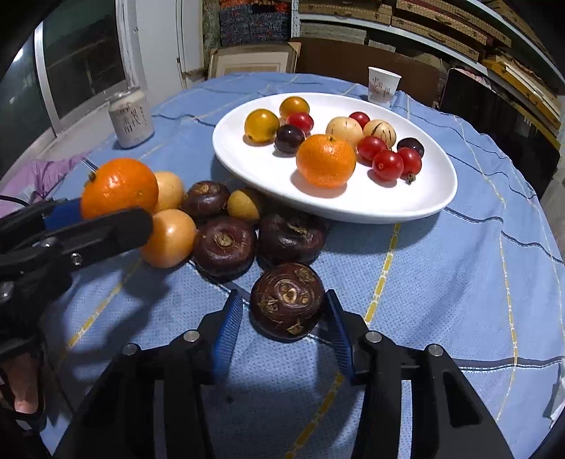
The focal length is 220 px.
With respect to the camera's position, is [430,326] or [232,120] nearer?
[430,326]

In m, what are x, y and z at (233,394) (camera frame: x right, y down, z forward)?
(-0.026, 0.082, 0.092)

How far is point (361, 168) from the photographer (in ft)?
0.650

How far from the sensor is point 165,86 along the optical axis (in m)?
0.989

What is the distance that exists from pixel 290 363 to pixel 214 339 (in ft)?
0.166

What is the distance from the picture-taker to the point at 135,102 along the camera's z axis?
0.211m

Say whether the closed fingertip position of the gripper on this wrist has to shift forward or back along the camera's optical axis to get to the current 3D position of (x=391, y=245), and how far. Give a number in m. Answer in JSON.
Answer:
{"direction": "forward", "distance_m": 0.024}

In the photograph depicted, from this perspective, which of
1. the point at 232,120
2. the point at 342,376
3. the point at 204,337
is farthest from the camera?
the point at 232,120

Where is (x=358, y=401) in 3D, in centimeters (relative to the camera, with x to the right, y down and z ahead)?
(4.0, 8.7, 8.8)

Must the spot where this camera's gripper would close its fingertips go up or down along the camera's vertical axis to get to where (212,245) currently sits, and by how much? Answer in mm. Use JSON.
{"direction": "up", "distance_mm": 33}

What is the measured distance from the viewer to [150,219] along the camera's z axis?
83 millimetres

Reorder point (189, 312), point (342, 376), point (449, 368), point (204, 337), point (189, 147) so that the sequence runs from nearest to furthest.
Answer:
point (449, 368) < point (204, 337) < point (342, 376) < point (189, 312) < point (189, 147)

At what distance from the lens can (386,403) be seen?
0.044 metres

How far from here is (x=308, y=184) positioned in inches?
6.99

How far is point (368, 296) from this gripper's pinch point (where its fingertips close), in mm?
53

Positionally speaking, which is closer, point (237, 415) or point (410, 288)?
point (237, 415)

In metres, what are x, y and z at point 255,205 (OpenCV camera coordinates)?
(-0.020, -0.024, 0.146)

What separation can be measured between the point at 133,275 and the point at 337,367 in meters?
0.151

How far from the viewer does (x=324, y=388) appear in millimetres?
95

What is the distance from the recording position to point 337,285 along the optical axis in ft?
0.446

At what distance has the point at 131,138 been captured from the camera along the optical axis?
0.804 feet

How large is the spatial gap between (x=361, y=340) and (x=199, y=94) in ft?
1.759

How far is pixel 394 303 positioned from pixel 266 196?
115 millimetres

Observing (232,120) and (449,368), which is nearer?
(449,368)

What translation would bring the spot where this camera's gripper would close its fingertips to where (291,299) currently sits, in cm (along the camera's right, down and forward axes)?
(0.3, -0.7, -2.5)

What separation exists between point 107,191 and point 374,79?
0.484 meters
